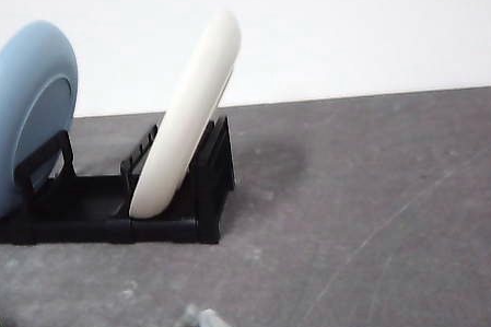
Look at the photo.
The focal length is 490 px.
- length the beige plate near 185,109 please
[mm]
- Roughly 175mm.
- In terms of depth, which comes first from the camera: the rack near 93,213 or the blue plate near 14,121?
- The blue plate, it seems.
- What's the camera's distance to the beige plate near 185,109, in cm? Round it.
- 35cm, roughly.
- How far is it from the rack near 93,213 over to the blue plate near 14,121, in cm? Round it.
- 13cm or so.
